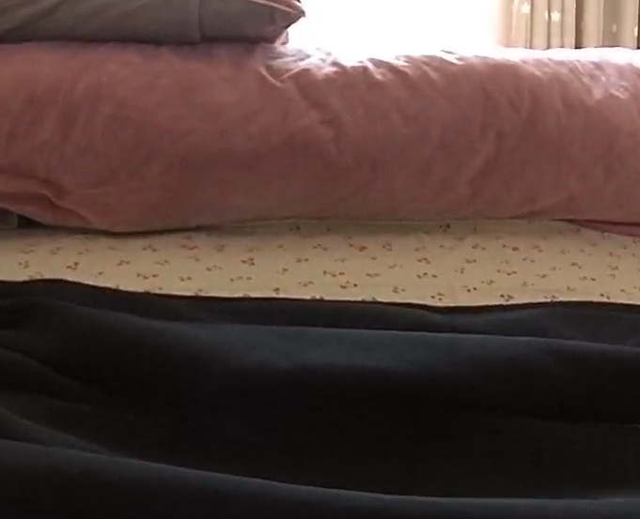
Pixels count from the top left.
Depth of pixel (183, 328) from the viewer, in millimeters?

391

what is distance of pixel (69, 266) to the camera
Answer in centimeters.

60.0

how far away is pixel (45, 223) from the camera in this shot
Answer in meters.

0.692

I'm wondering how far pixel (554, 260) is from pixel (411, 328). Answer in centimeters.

27.2

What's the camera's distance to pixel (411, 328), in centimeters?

45.5

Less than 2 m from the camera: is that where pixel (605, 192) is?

Yes.

